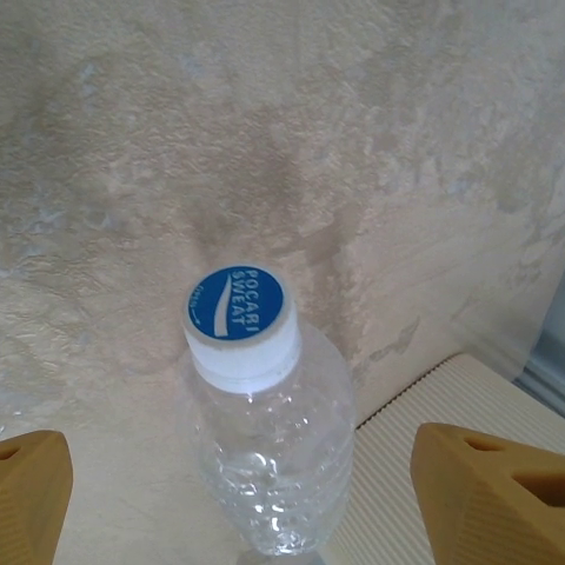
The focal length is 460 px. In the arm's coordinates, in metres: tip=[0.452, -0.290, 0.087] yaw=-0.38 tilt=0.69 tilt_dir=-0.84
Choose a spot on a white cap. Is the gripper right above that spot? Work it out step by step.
White cap: at (241, 314)
Spot straight below the gripper: (106, 278)
Offset right in the picture ≈ 0.021 m
Offset up in the picture ≈ 0.005 m, ignoring height (the point only appears below the landing spot because of the viewpoint)
Picture right, in the arm's axes = (cos(yaw), sin(yaw)) = (cos(-0.38), sin(-0.38)) = (0.929, -0.371)
Picture up, in the arm's axes = (-sin(yaw), cos(yaw)) = (0.371, 0.929)
Move = offset right × picture right + offset up × picture up = 0.021 × (0.929, -0.371) + 0.005 × (0.371, 0.929) = (0.021, -0.003) m
Goal = tip + move = (0.452, -0.290) + (0.021, -0.003) = (0.473, -0.293) m
Distance to move = √(0.021² + (-0.003)²) = 0.021 m
Lined up (within 0.02 m)? 0.021 ≥ 0.02, so no
